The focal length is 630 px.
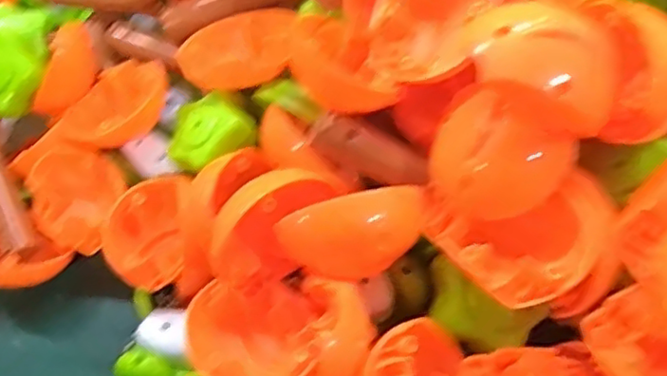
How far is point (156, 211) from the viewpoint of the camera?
0.457 metres

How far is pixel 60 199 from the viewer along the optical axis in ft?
1.569

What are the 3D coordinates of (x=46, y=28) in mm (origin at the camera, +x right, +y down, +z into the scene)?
(-245, -136, 504)

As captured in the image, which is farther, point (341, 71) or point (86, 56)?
point (86, 56)

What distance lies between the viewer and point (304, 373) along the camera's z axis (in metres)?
0.346

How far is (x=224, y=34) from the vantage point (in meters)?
0.476

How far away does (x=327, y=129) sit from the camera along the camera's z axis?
38.4cm

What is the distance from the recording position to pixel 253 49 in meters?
0.444

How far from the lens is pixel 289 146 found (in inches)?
17.10

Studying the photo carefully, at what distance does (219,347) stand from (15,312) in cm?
21.1

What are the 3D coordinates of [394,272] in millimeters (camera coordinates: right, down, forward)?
(37, 53, 415)

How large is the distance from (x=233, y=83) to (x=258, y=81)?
1.9 centimetres

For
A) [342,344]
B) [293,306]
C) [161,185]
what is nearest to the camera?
[342,344]

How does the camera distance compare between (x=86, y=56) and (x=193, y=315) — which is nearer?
(x=193, y=315)

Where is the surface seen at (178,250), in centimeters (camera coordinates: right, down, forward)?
(-11.6, 4.6, 46.0)

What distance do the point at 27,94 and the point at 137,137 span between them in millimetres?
94

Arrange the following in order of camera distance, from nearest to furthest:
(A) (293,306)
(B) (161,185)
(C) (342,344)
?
(C) (342,344) → (A) (293,306) → (B) (161,185)

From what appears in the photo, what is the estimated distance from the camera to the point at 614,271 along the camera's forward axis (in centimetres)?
37.6

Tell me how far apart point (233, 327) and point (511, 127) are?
0.207 meters

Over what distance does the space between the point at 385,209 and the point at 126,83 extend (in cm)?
24.5

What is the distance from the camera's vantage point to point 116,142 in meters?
0.465

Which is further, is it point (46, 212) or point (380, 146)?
point (46, 212)

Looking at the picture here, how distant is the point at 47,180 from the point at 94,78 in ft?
0.304
